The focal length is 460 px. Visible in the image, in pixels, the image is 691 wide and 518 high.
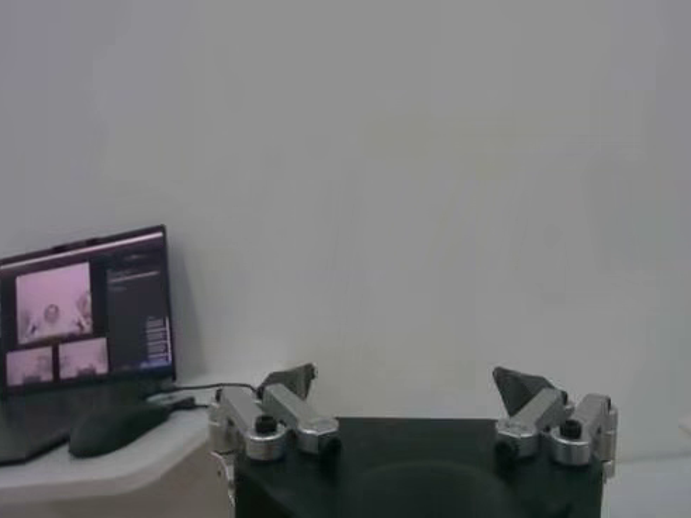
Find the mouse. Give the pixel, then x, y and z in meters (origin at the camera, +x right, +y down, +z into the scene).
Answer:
(125, 427), at (-0.231, 0.177, 0.508)

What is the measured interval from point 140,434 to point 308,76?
543mm

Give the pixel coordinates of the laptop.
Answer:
(83, 327)

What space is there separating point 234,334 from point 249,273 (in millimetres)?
103

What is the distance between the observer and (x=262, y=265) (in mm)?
758

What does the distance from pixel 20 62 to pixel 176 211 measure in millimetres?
417

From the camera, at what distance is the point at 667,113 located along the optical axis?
1.911 feet

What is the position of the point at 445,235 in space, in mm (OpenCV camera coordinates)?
(148, -34, 672)

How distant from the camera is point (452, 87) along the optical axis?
665mm

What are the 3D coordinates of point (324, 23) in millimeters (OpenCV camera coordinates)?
(-32, -364, 720)

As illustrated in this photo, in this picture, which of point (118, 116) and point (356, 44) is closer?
point (356, 44)

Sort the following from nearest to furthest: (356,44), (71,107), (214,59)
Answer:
(356,44), (214,59), (71,107)

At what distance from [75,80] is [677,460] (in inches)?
44.04

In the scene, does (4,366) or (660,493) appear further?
(4,366)

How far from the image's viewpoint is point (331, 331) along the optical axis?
726mm

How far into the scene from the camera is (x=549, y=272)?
0.631 meters

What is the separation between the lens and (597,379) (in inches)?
24.23

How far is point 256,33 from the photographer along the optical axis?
29.62 inches

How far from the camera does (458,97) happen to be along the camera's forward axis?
2.175ft
